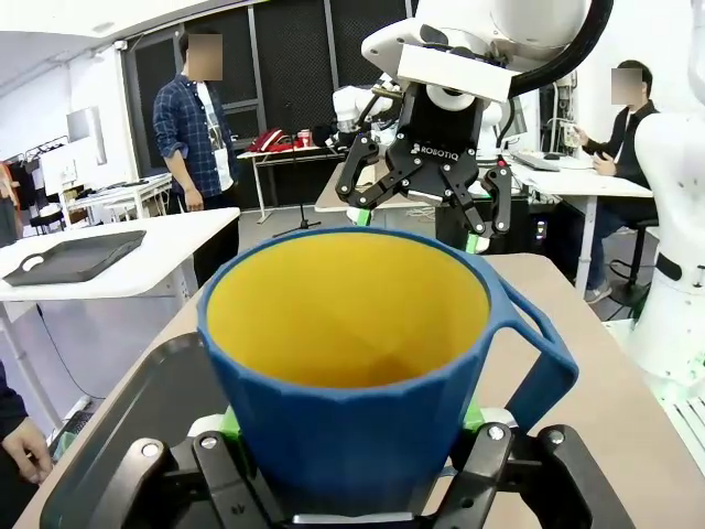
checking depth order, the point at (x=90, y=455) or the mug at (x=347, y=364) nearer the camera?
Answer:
The mug at (x=347, y=364)
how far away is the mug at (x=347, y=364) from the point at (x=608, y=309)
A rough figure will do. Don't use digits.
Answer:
Two hundred forty-five centimetres
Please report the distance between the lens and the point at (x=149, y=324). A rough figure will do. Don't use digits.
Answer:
Two hundred thirty-five centimetres
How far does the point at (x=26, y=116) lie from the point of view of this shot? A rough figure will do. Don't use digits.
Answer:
Three hundred ninety centimetres
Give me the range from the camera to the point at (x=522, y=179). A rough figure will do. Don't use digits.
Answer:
One hundred sixty-four centimetres
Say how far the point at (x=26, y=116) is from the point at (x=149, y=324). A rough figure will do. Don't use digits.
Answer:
Four hundred thirty-five centimetres
